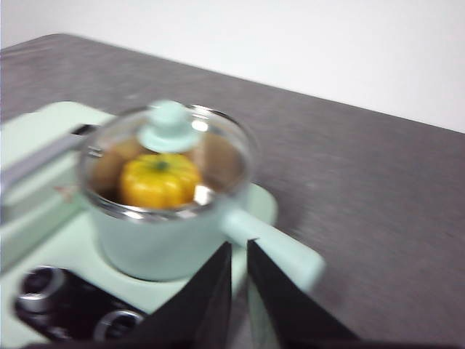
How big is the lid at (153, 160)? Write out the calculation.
Real size ≈ 15.4 cm
Edges: (77, 168), (256, 150)
Apparent size = √((256 − 77)² + (168 − 150)²) = 180 px
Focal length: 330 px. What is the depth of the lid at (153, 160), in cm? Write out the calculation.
Depth = focal length × real size / apparent size = 330 × 15.4 / 180 = 28.2 cm
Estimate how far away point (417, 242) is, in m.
0.413
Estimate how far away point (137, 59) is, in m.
0.815
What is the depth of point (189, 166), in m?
0.346
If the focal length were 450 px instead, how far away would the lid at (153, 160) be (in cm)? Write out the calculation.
Depth = focal length × real size / apparent size = 450 × 15.4 / 180 = 38.5 cm
